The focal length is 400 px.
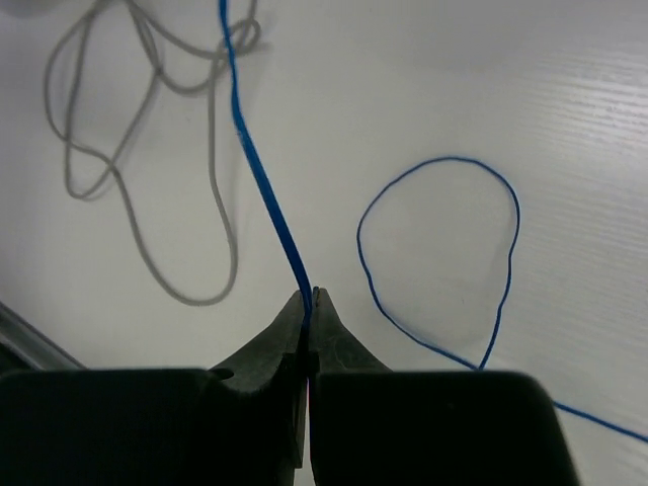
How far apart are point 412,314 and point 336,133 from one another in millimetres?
119

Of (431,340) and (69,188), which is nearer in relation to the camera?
(431,340)

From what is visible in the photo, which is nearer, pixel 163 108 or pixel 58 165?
pixel 163 108

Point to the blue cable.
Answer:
(266, 197)

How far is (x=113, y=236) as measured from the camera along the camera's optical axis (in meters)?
0.357

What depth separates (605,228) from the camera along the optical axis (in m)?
0.185

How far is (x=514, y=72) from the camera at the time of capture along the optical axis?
19.8cm

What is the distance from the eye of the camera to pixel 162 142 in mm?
319

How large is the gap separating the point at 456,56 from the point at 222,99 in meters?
0.163

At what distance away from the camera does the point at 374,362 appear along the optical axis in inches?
3.19

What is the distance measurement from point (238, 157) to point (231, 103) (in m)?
0.038

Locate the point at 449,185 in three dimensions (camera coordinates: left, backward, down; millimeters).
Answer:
(-67, -218, -33)

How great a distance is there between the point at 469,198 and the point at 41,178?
419 millimetres

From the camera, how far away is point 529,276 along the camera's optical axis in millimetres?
202

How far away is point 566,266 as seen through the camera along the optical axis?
7.63 inches

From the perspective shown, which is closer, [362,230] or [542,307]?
[542,307]

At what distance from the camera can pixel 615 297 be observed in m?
0.185

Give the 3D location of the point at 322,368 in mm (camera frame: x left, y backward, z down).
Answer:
(1, -77, 24)
